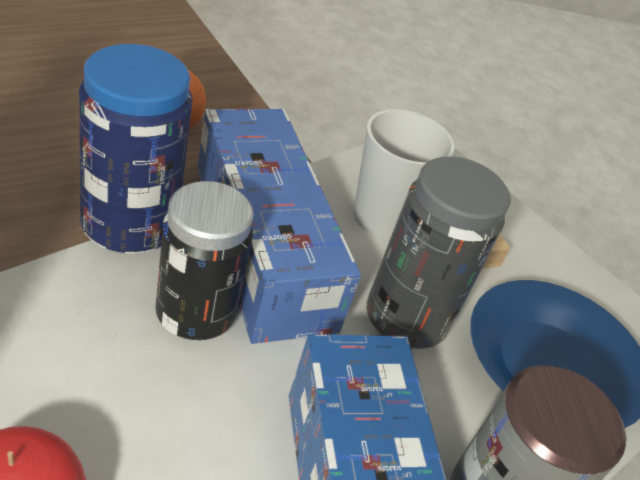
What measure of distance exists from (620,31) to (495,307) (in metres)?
2.628

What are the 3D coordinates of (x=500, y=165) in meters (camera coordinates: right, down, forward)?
(0.495, -0.204, 2.061)

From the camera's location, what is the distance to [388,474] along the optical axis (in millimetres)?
429

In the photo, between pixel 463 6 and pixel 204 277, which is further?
pixel 463 6

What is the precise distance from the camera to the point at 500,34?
104.49 inches

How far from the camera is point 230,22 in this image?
2.311 metres

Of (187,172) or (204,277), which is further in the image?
(187,172)

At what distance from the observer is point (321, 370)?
472 mm

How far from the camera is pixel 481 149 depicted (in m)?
2.099

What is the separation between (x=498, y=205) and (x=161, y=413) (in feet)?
0.882

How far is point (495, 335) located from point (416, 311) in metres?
0.093

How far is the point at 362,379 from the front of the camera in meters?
0.474

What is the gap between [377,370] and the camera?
481 mm

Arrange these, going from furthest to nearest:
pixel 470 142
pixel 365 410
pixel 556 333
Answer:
pixel 470 142 → pixel 556 333 → pixel 365 410

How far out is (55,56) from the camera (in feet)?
2.565

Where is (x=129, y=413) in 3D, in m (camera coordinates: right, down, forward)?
(-0.128, 0.116, 0.504)

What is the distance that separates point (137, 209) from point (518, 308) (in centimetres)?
32.6
